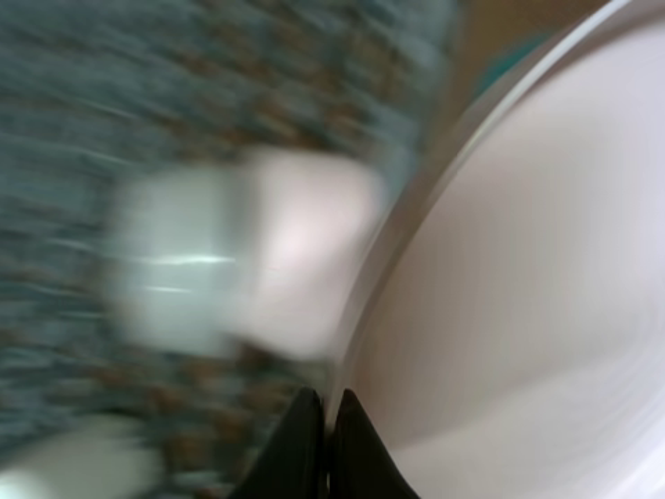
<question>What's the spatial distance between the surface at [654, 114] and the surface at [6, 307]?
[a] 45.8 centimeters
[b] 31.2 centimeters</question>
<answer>[a]</answer>
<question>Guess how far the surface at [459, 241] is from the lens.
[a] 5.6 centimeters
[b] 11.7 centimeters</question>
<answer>[b]</answer>
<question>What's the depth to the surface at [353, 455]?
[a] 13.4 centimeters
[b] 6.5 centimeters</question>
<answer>[b]</answer>
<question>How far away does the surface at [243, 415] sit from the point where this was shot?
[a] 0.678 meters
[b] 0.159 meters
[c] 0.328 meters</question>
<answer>[c]</answer>
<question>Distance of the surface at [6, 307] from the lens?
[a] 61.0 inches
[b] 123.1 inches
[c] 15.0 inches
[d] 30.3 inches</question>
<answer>[c]</answer>
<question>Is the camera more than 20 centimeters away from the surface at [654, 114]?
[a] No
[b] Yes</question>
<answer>[a]</answer>
